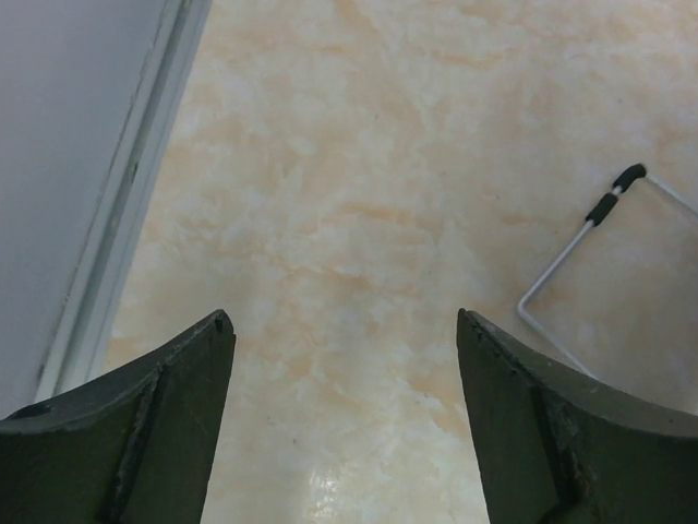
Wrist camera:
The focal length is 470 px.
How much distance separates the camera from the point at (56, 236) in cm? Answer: 31.5 centimetres
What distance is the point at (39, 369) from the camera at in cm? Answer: 31.6 centimetres
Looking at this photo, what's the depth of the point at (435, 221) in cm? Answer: 32.8 centimetres
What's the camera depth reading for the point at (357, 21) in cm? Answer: 36.9 centimetres
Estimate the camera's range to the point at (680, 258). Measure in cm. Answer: 34.4 centimetres
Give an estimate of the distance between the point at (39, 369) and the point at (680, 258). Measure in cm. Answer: 46.1 centimetres
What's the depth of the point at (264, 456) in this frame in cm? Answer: 27.4 centimetres
